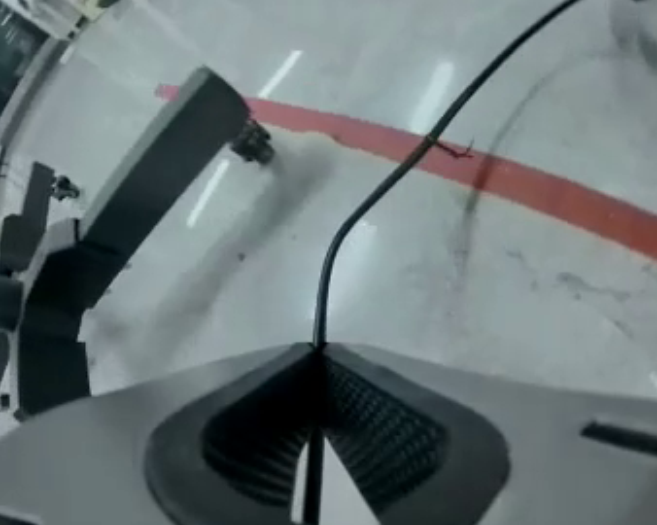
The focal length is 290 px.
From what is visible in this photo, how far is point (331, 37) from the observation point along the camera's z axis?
0.283 meters

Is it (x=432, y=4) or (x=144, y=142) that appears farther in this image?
(x=432, y=4)

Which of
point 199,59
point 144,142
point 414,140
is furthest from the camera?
point 199,59

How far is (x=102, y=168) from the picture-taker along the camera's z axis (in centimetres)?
48.4

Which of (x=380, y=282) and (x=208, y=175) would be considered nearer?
(x=380, y=282)

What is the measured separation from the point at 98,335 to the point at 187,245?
0.720ft

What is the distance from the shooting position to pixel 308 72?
0.286 meters

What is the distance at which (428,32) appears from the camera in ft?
0.753

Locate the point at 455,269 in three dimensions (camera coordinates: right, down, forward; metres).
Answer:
(0.085, 0.006, 0.191)

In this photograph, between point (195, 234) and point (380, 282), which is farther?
point (195, 234)

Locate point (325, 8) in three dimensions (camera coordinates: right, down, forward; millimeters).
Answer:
(-1, -335, 301)

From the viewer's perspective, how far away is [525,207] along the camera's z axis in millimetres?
176

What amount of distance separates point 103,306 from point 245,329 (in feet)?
0.896

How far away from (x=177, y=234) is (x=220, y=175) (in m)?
0.086

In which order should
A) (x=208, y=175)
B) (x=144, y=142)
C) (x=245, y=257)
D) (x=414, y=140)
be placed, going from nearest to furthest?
1. (x=144, y=142)
2. (x=414, y=140)
3. (x=245, y=257)
4. (x=208, y=175)

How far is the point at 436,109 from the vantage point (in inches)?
8.45

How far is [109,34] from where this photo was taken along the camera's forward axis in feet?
3.180

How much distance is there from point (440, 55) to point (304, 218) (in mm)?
199

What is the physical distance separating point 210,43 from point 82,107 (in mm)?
729

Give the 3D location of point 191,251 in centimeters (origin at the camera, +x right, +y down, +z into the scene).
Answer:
(-14.8, -0.8, 30.2)

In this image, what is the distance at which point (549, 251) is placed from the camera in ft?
0.546

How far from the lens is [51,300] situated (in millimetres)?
204

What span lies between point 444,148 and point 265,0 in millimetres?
443
